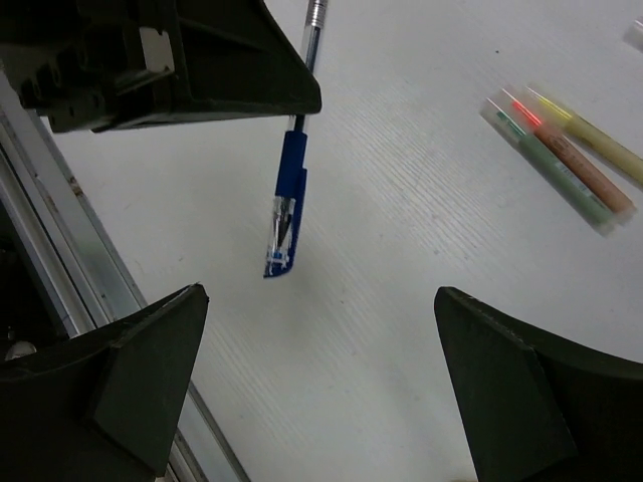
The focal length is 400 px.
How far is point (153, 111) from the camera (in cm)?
10.5
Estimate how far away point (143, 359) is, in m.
0.10
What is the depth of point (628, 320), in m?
0.24
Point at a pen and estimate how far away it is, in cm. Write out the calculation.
Pixel: (496, 109)
Edges: (488, 99), (608, 232)
Apparent size = sqrt((608 - 488)**2 + (232 - 99)**2) = 179 px
Physical size ~ 12.2 cm
Distance from the camera = focal length * physical size / apparent size = 400 * 12.2 / 179 = 27.3 cm
